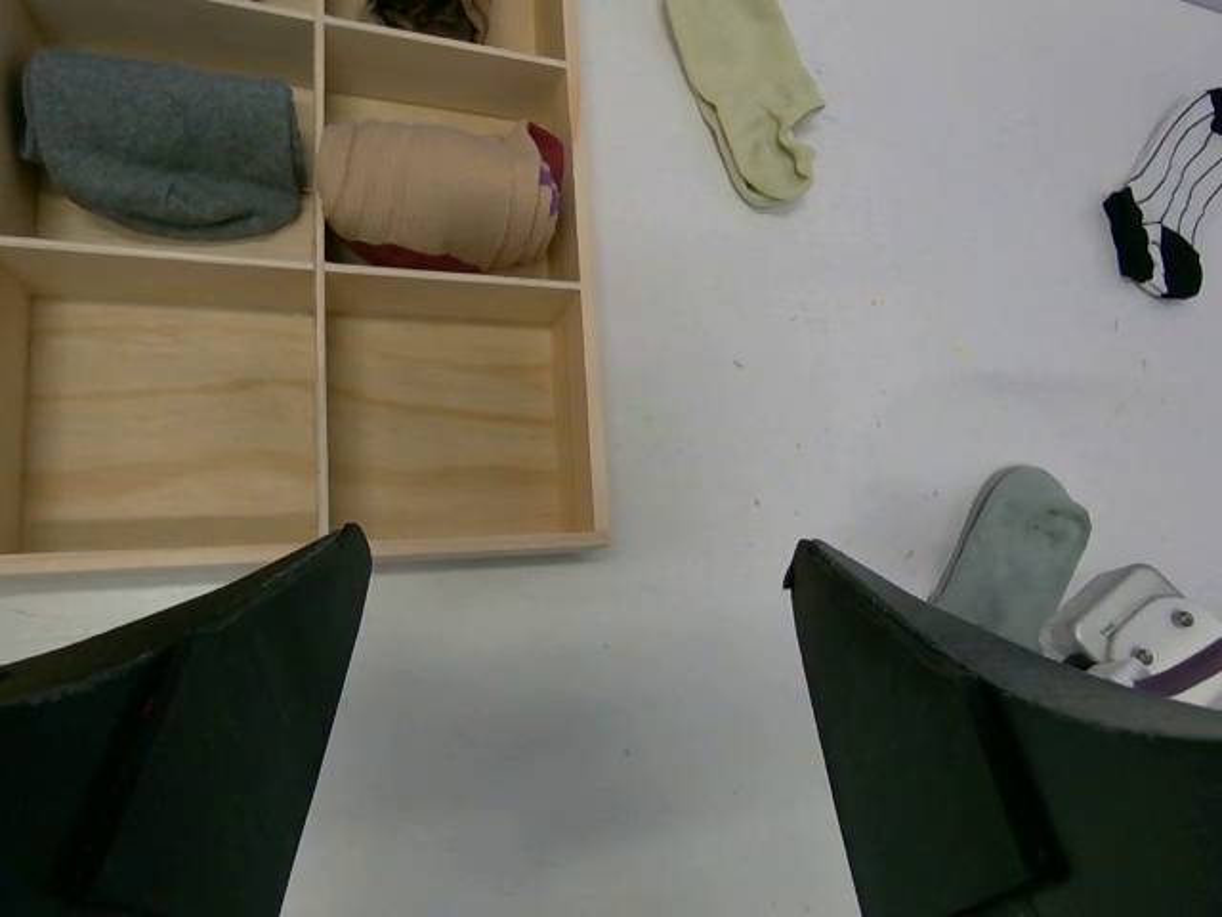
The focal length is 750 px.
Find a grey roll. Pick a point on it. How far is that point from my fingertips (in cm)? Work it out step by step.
Where the fingertips would meet: pixel (578, 552), depth ≈ 14.9 cm
Grey roll: pixel (163, 144), depth ≈ 28.8 cm
Forward = object depth - fingertip depth = 28.8 - 14.9 = 13.9 cm
Right of the fingertips ≈ -16.7 cm
Down from the fingertips ≈ -14.2 cm
Distance = sqrt(forward^2 + right^2 + down^2) = sqrt(13.9^2 + (-16.7)^2 + (-14.2)^2) = 26.0 cm
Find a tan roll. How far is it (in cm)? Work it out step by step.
Position in the image: (440, 191)
Opposite edges: (319, 195), (559, 198)
Apparent size = sqrt((559 - 319)^2 + (198 - 195)^2) = 240 px
Actual size ≈ 9.8 cm
Distance = focal length * actual size / apparent size = 750 * 9.8 / 240 = 30.6 cm
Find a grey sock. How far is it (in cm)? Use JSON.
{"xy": [1012, 551], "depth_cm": 44.9}
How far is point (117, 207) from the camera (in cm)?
29.1
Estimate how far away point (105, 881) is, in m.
0.075
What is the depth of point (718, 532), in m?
0.387
